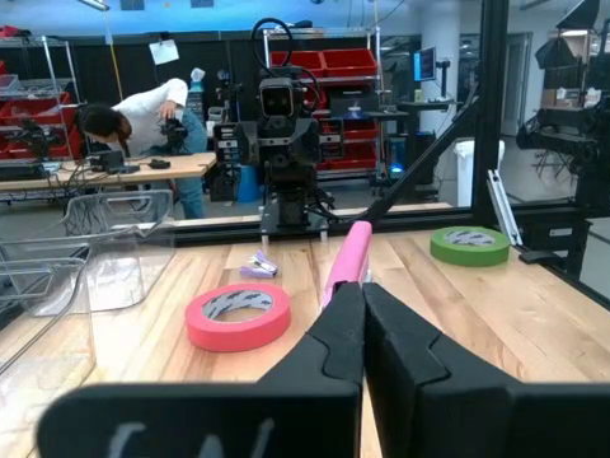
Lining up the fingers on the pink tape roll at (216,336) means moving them 12.6 centimeters left and 19.4 centimeters down.
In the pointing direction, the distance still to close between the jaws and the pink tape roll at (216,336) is 27.1 centimeters.
